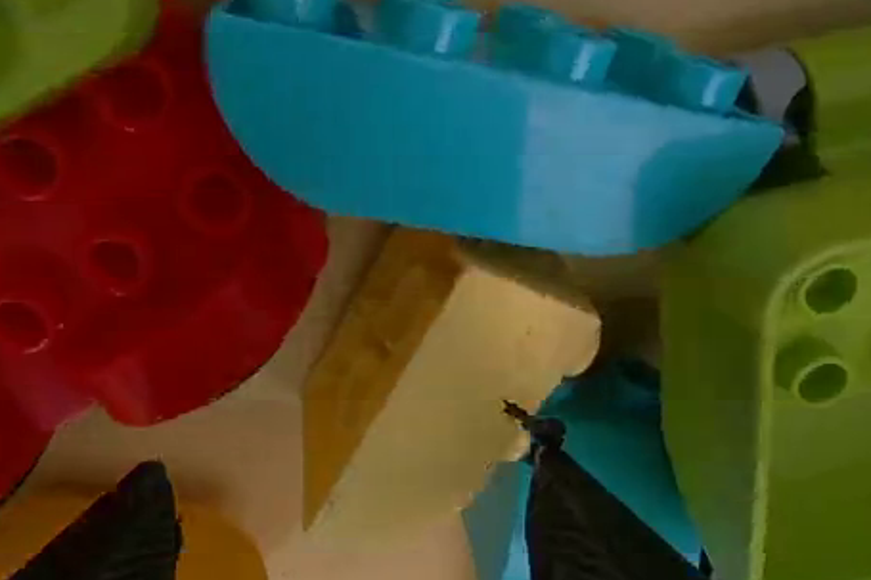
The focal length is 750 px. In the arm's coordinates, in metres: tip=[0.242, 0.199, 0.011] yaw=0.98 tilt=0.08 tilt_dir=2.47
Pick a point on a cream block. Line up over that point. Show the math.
Cream block: at (456, 379)
Spot straight below the gripper: (350, 462)
Gap right in the picture ~ 0.014 m
Gap up in the picture ~ 0.014 m
Picture right, in the arm's axes = (cos(yaw), sin(yaw)) = (cos(0.98), sin(0.98)) = (0.557, 0.830)
Picture up, in the arm's axes = (-sin(yaw), cos(yaw)) = (-0.830, 0.557)
Move = gap right * picture right + gap up * picture up = 0.014 * (0.557, 0.830) + 0.014 * (-0.830, 0.557) = (-0.004, 0.019) m
Goal = tip + move = (0.242, 0.199) + (-0.004, 0.019) = (0.238, 0.218) m
Length of the move = sqrt((-0.004)**2 + 0.019**2) = 0.019 m
Lined up to begin with (within 0.02 m)? 0.019 < 0.02, so yes
